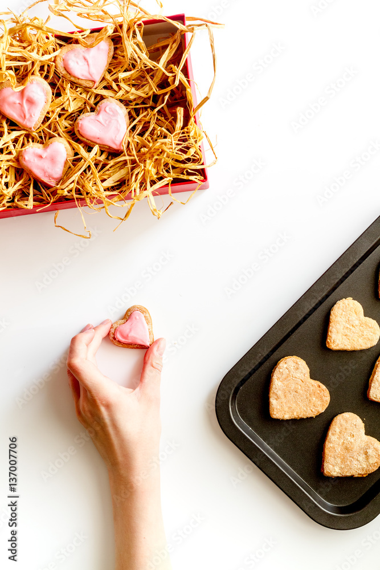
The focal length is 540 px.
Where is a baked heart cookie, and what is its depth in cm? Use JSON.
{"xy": [295, 391], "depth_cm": 52.3}
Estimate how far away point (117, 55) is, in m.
0.450
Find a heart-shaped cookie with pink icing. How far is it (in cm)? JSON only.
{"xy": [85, 61], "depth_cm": 44.2}
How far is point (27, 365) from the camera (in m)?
0.546
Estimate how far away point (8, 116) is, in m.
0.444
